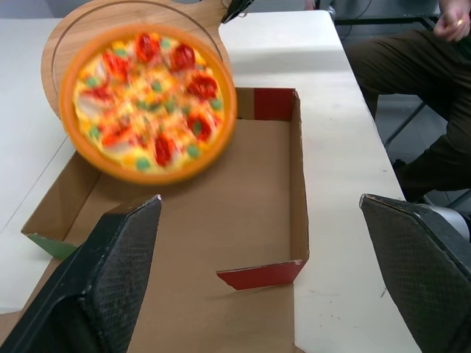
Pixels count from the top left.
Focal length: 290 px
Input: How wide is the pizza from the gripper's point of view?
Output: Best guess: 13.9 centimeters.
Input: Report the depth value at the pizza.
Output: Looks like 28.4 centimeters.
